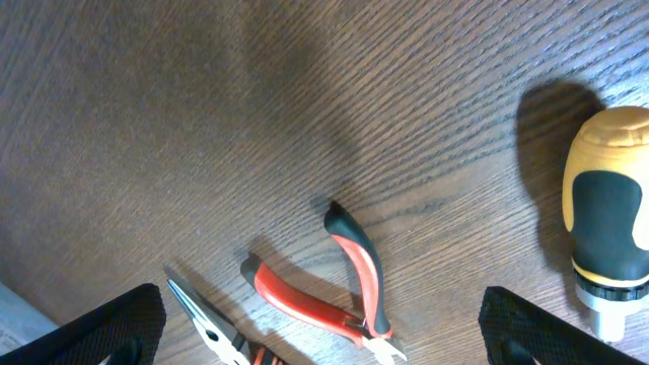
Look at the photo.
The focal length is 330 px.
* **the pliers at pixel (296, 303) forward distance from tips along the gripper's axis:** 0.07m
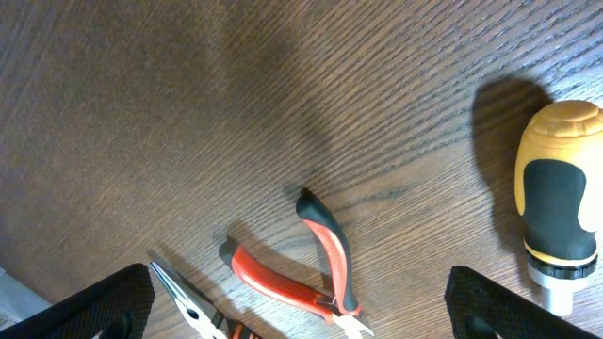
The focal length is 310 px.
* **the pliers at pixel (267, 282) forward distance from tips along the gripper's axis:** 0.07m
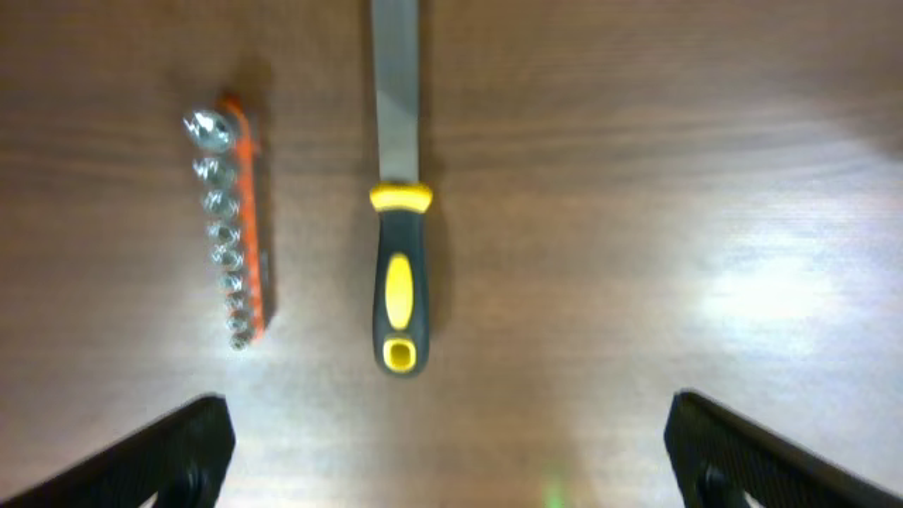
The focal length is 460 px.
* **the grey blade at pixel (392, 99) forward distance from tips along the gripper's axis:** 0.12m
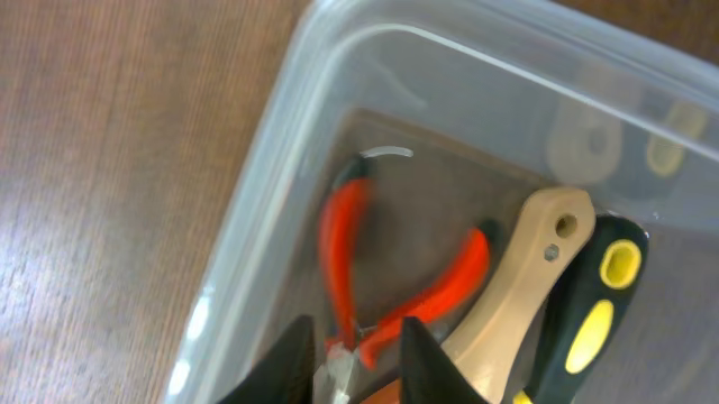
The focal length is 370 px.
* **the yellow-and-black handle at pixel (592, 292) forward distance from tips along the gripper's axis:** 0.05m
